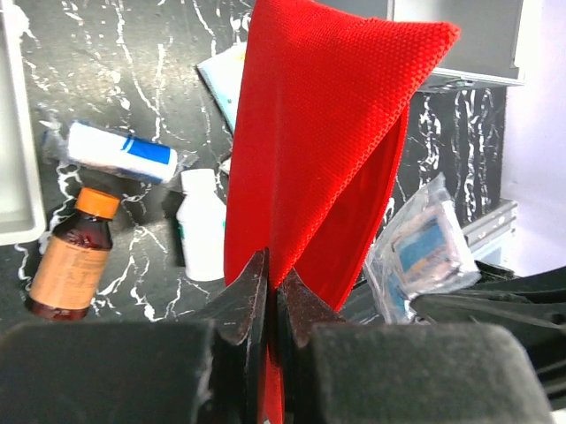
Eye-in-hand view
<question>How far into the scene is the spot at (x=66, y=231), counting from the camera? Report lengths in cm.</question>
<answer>25.3 cm.</answer>
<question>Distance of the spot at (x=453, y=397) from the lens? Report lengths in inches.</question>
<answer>1.1 in.</answer>
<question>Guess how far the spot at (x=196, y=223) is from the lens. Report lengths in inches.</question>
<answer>11.9 in.</answer>
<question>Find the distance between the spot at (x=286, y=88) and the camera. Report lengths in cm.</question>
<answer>10.9 cm.</answer>
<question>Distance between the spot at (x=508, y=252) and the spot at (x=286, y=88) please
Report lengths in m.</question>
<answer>0.847 m.</answer>
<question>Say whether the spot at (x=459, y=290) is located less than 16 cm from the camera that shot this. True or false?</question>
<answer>False.</answer>
